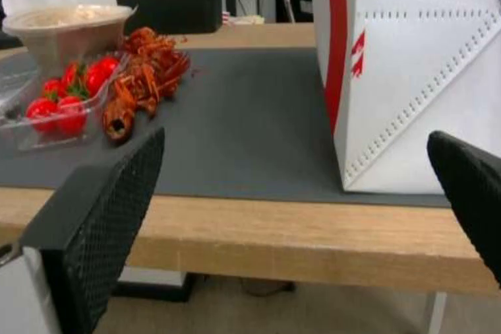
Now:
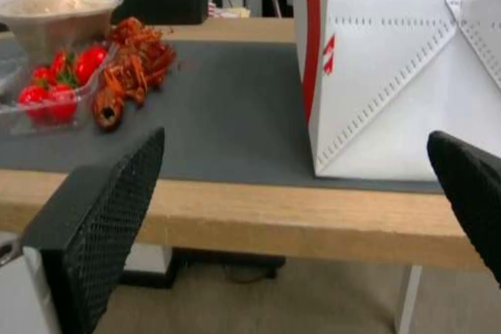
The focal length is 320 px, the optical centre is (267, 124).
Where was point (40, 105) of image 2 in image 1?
[48, 118]
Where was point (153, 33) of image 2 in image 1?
[166, 42]
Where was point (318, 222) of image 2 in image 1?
[349, 245]
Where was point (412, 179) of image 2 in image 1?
hidden
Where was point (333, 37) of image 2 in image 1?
[363, 33]
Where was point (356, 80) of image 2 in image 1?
[390, 81]
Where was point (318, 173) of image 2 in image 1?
[346, 188]
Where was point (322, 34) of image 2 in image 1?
[349, 32]
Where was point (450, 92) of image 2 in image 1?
[499, 93]
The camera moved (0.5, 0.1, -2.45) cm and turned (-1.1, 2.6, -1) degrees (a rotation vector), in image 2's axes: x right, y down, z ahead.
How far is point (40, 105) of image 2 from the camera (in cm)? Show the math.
In image 1: (48, 118)
Lens distortion: small
Without the rotation = (48, 118) rotated by (1.1, -2.6, 1) degrees = (26, 107)
Parallax in x = 26 − 40 = -14 px
Pixels from centre = 26 − 267 = -241 px
Depth = (focal length × move right − pixels from centre × move ahead) ÷ parallax = (320 × 0.5 − (-241) × (-2.45)) ÷ (-14) = (160 − 590.45) ÷ (-14) = -430.45 ÷ (-14) = 30.7 cm
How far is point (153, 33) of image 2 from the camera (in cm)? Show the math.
In image 1: (166, 42)
Lens distortion: small, but non-square pixels can throw off triangulation
Estimated depth ≈ 52.3 cm
